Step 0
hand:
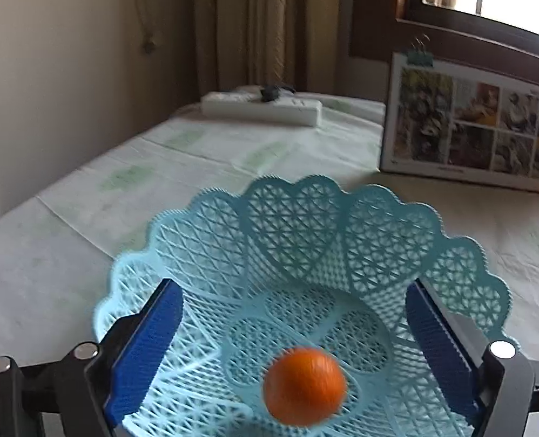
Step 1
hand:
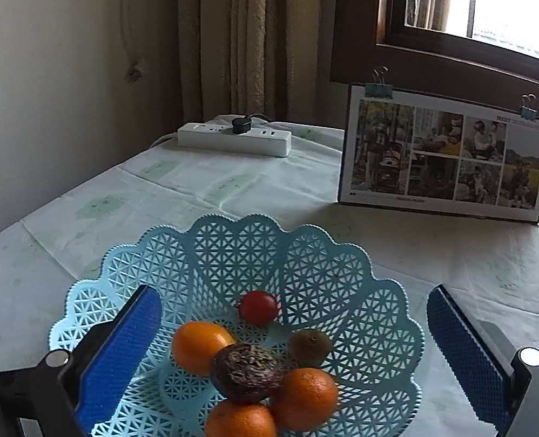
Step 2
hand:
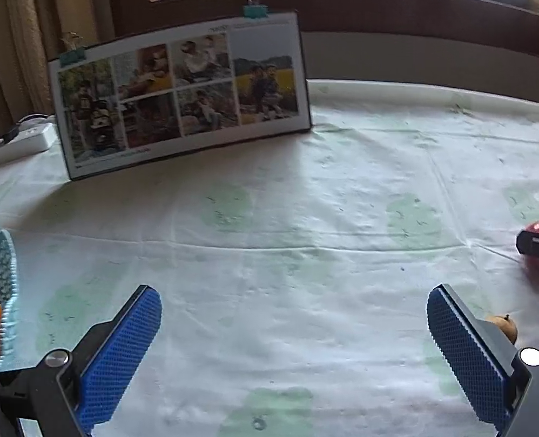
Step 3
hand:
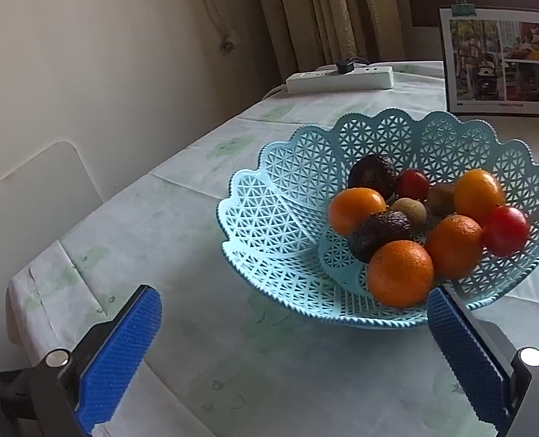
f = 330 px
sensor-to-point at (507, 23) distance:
28.4 centimeters
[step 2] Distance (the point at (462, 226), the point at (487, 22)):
66.2 centimeters
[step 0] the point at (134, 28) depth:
63.2 centimeters
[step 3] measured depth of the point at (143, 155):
72.5 centimeters
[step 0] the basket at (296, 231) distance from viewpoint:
24.6 centimeters
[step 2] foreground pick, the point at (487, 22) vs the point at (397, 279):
the point at (397, 279)
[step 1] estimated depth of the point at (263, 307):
23.2 centimeters
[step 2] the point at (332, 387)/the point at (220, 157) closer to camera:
the point at (332, 387)
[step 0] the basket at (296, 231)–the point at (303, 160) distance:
16.7 centimeters
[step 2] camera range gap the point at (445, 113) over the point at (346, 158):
6.8 centimeters
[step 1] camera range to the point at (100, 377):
7.0 centimeters
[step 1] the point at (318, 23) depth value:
70.8 centimeters
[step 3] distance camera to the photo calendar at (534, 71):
29.1 centimeters
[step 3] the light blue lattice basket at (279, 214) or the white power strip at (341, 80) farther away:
the white power strip
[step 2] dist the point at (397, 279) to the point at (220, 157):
22.3 centimeters
